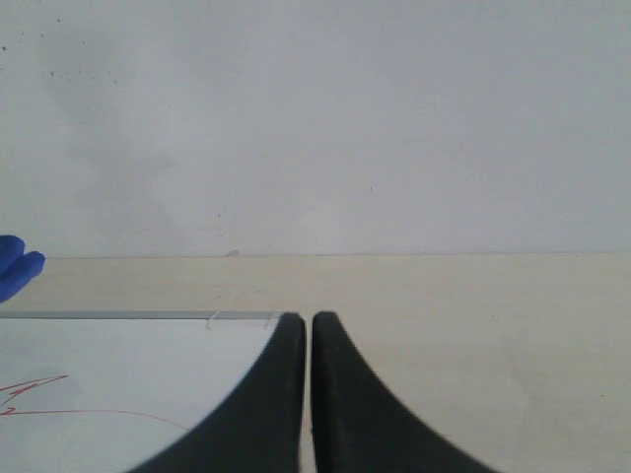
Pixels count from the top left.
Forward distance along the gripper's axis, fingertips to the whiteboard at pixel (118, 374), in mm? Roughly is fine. 287 mm
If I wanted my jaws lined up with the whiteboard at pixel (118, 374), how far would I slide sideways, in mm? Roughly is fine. left 183 mm
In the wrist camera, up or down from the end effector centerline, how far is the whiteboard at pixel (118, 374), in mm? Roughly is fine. down 234 mm
